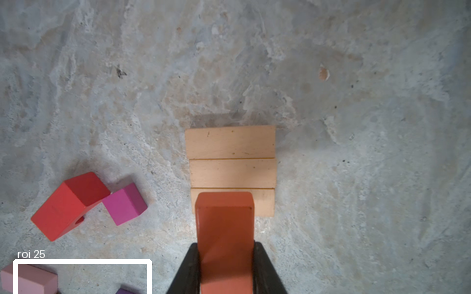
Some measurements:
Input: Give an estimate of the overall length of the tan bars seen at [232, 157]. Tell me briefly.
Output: About 7.5 cm.
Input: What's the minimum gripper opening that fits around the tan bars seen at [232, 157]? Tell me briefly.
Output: Just about 2.5 cm.
